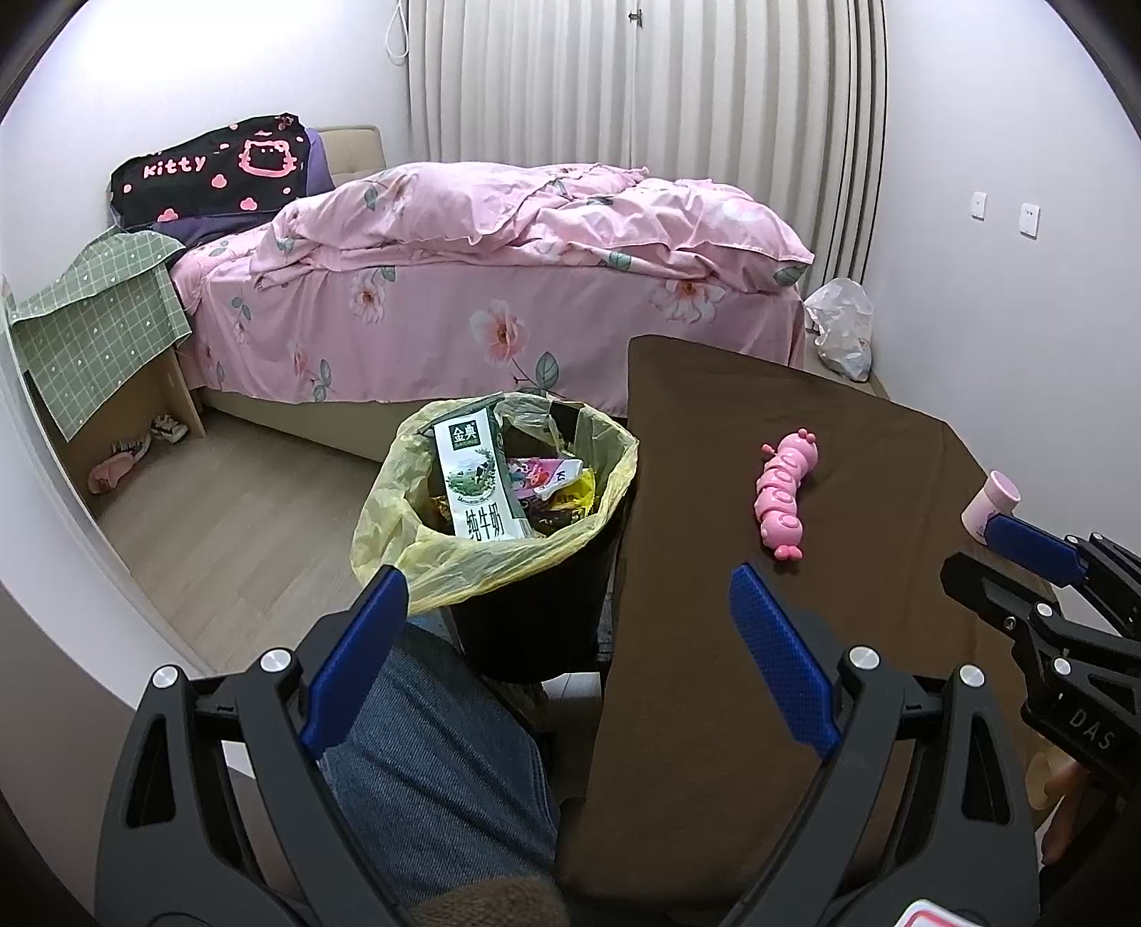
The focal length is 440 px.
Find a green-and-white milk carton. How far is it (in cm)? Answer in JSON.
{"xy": [473, 478], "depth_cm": 37.4}
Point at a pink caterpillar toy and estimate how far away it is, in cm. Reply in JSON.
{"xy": [784, 499], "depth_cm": 29.0}
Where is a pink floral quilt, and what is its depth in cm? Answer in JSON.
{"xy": [498, 242], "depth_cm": 61.6}
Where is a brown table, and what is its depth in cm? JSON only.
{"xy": [723, 689], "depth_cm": 20.1}
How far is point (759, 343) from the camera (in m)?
0.597
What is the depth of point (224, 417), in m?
1.287
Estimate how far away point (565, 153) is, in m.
2.013
